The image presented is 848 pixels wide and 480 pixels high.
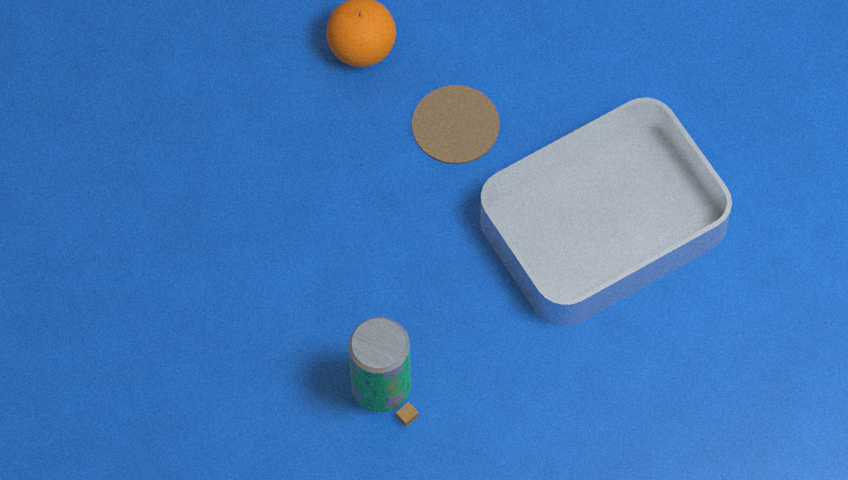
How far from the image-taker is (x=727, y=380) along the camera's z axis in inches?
116.57

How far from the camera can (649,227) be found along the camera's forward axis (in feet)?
9.97

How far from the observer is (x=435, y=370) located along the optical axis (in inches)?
116.87

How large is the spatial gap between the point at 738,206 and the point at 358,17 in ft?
1.60

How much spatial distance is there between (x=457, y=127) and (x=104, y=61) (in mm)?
425

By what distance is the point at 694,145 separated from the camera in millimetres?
3017

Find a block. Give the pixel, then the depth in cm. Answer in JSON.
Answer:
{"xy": [407, 414], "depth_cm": 293.3}

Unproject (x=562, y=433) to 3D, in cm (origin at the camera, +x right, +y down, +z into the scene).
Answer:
(15.3, 21.3, 293.5)

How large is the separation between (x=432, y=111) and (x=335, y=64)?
0.13m

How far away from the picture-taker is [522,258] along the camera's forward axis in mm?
2959

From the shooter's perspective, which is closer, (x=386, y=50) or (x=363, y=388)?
(x=363, y=388)

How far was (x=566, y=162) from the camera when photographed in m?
3.07

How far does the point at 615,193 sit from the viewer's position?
3057 mm

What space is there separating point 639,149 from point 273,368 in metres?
0.50

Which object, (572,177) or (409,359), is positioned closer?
(409,359)

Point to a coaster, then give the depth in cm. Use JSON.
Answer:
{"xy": [455, 124], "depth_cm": 309.5}

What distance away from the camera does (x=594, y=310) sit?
9.792 ft

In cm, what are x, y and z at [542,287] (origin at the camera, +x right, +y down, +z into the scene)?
(13.4, 5.4, 300.7)
